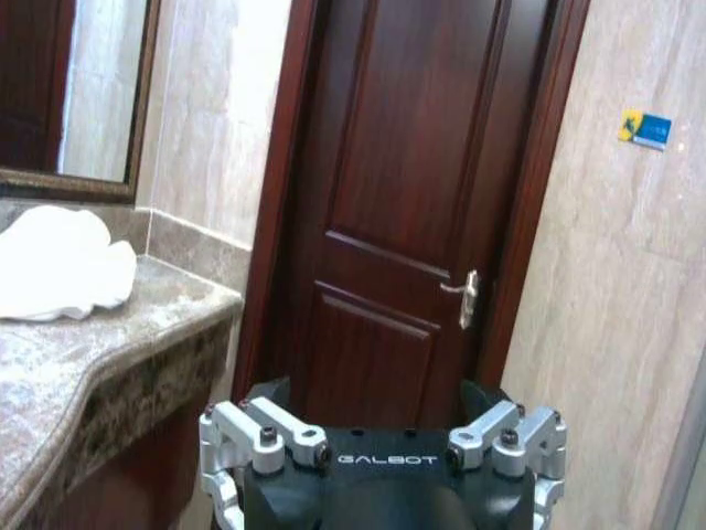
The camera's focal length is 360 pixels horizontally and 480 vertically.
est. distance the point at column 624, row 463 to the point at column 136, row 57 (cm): 173.3
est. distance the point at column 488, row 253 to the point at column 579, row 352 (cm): 32.1
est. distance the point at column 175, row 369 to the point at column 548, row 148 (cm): 105.8
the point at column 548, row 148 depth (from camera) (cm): 95.8
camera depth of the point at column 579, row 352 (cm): 99.7
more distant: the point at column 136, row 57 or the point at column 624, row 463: point at column 136, row 57
